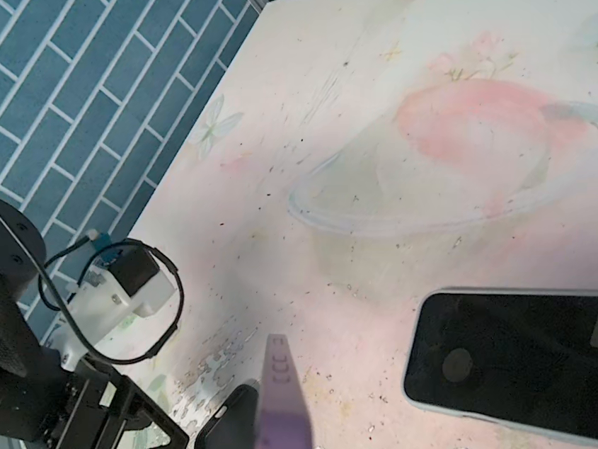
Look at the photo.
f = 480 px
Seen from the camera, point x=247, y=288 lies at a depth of 46.5 cm.
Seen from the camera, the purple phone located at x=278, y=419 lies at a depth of 6.6 cm.
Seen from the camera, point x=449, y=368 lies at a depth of 29.1 cm.
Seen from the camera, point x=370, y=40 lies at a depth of 54.4 cm.
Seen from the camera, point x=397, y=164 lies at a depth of 42.2 cm.
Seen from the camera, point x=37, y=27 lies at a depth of 63.8 cm.
